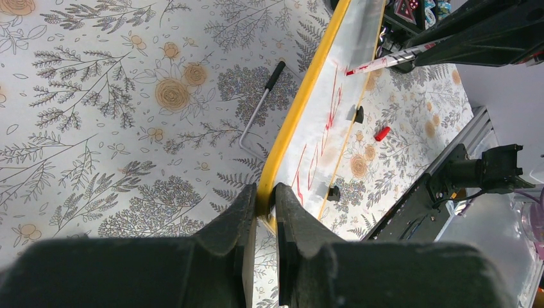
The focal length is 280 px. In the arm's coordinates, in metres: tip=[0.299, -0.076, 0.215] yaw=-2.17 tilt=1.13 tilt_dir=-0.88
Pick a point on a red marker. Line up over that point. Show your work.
Red marker: at (382, 134)
Going straight down, the gripper lands at: (182, 199)
Offset right in the picture: about 0.360 m
Offset up in the picture: about 0.127 m
Picture right, in the arm's axes = (cos(yaw), sin(yaw)) = (cos(-2.17), sin(-2.17)) = (-0.564, -0.826)
Picture up, in the arm's axes = (-sin(yaw), cos(yaw)) = (0.826, -0.564)
Move = offset right * picture right + offset up * picture up = 0.360 * (-0.564, -0.826) + 0.127 * (0.826, -0.564) = (-0.098, -0.369) m
Goal = tip + move = (0.299, -0.076) + (-0.098, -0.369) = (0.201, -0.445) m
Length of the move = sqrt((-0.098)^2 + (-0.369)^2) = 0.382 m
Lined up before the move (within 0.02 m)? 0.382 >= 0.02, so no
